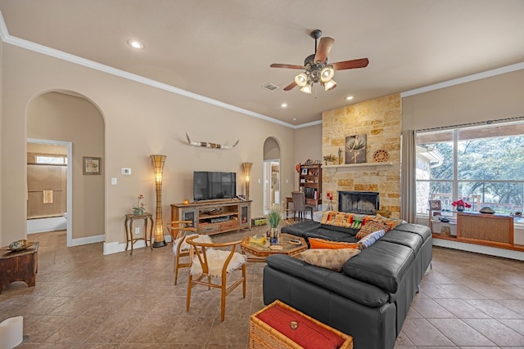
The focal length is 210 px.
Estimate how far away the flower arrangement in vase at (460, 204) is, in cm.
412.5
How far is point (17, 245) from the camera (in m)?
2.604
